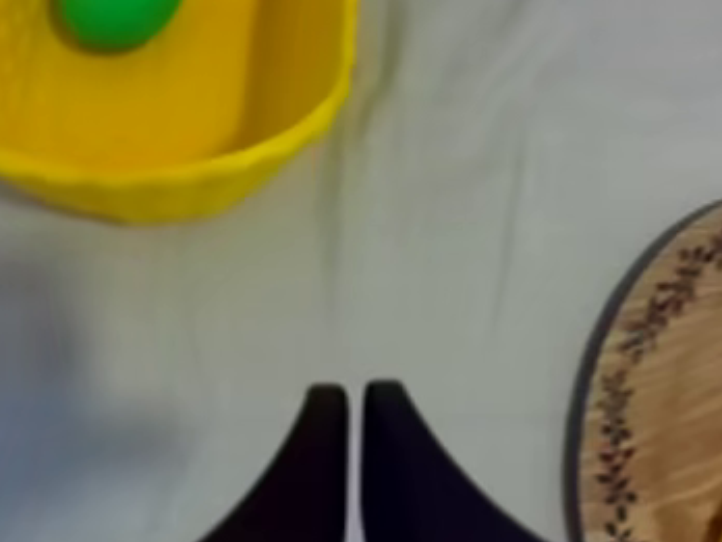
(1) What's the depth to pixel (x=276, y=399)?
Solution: 0.413 metres
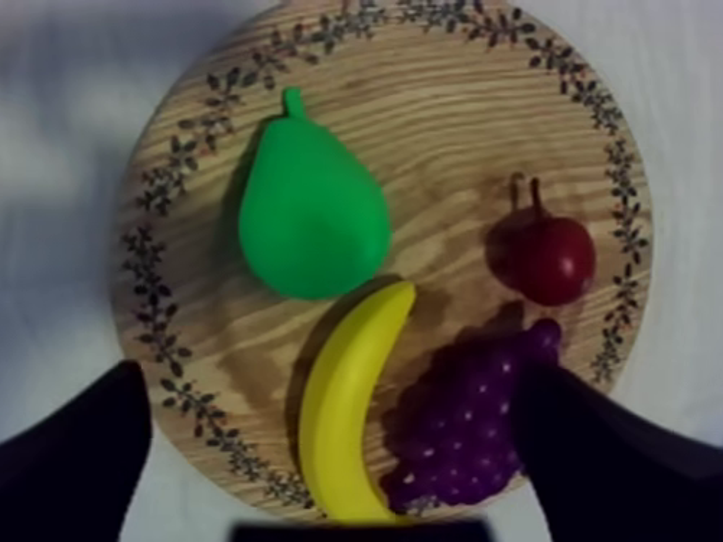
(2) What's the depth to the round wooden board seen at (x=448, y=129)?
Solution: 0.301 metres
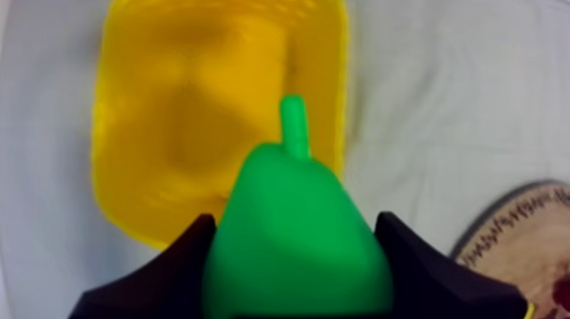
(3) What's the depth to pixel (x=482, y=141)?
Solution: 0.361 metres
